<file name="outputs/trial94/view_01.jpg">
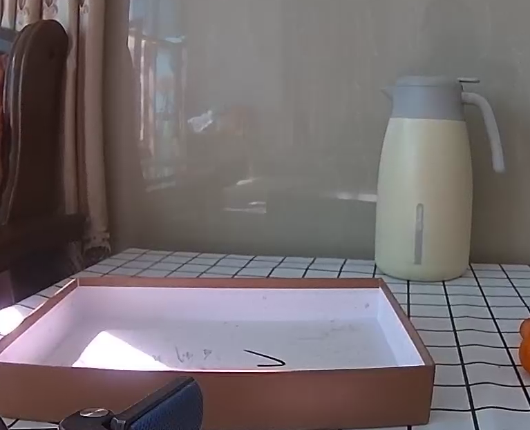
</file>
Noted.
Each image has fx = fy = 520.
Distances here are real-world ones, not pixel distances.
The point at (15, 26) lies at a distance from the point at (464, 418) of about 96.1 centimeters.
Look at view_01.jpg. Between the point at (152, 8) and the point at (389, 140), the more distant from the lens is the point at (152, 8).
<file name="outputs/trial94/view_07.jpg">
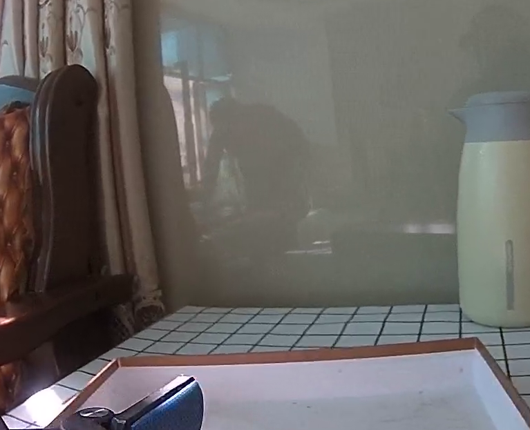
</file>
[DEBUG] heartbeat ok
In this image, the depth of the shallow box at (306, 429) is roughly 38.1 centimeters.
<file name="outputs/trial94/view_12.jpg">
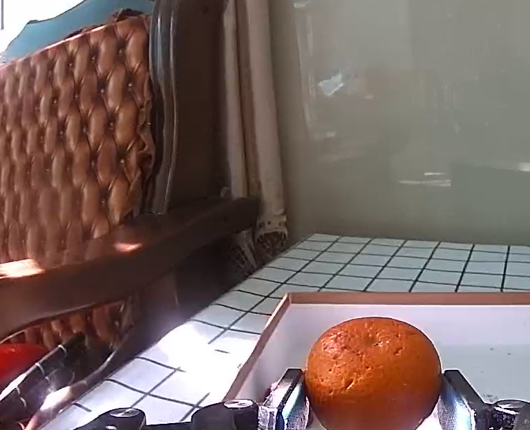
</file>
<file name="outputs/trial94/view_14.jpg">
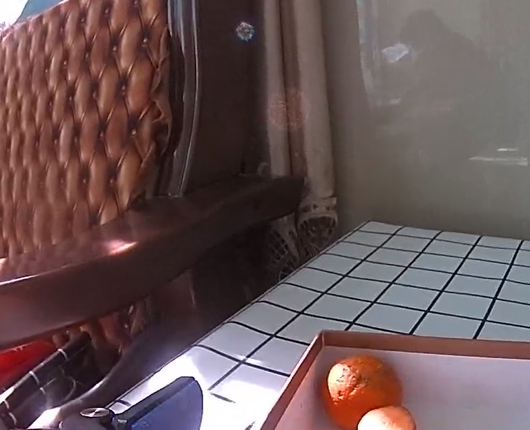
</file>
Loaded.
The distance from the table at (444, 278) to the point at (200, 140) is 28.9 centimeters.
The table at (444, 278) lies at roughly 44.8 centimeters from the camera.
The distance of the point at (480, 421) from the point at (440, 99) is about 41.3 centimeters.
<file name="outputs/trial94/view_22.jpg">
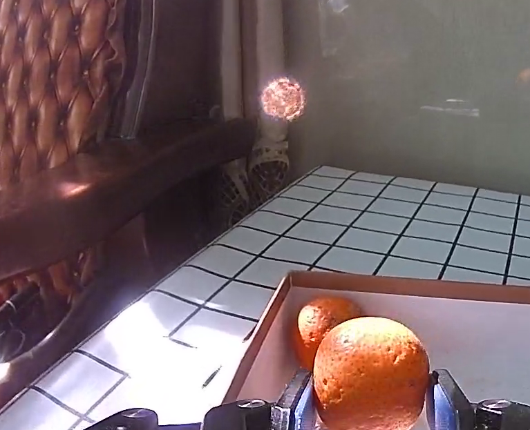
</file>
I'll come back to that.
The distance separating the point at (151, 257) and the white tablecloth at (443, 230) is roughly 28.6 centimeters.
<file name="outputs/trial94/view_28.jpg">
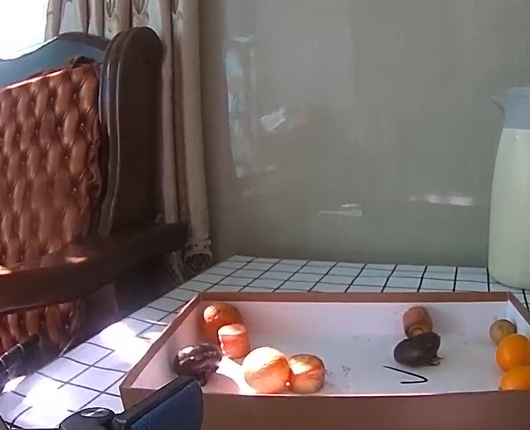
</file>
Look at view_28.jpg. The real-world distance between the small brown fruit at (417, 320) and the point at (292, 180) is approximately 43.6 centimeters.
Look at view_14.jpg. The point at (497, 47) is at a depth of 51.2 centimeters.
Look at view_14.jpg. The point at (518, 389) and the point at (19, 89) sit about 78.8 centimeters from each other.
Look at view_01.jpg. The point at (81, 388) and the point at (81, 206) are 61.4 centimeters apart.
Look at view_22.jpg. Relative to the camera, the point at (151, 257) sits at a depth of 51.5 centimeters.
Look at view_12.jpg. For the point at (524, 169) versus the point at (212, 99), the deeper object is the point at (212, 99).
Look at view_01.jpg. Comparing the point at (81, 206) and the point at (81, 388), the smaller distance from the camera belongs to the point at (81, 388).
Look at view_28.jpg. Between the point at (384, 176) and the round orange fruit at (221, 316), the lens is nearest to the round orange fruit at (221, 316).
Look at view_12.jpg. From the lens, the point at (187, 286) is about 65.2 centimeters away.
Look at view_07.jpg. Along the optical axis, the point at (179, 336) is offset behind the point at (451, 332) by 11.7 centimeters.
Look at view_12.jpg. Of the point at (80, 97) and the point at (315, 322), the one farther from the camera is the point at (80, 97).
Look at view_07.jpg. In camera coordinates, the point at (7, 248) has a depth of 71.0 centimeters.
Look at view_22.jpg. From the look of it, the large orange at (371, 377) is 12.9 centimeters from the camera.
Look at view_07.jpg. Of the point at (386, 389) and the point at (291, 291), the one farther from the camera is the point at (291, 291).
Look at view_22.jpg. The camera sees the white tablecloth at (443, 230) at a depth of 43.8 centimeters.
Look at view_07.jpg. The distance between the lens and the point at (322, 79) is 73.5 centimeters.
